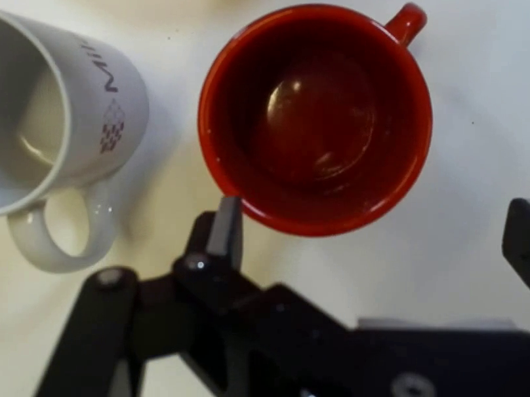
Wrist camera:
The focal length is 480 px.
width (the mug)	3.7 inches
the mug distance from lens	10.5 inches
